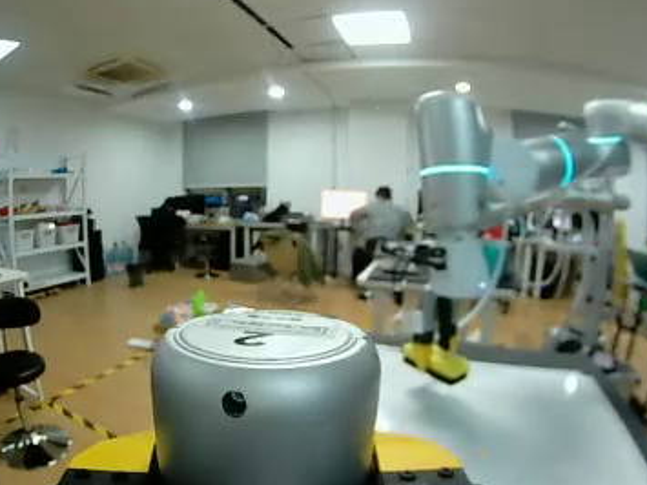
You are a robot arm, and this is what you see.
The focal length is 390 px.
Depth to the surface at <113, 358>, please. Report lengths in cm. Its depth is about 230.0 centimeters.
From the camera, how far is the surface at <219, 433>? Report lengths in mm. 63 millimeters or so.
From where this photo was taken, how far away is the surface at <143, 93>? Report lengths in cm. Approximately 437.3 centimeters.
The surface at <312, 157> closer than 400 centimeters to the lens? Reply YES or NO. NO.
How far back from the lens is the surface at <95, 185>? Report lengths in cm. The surface at <95, 185> sits about 455.6 centimeters away.
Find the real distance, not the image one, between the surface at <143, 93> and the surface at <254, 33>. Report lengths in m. 2.109 meters
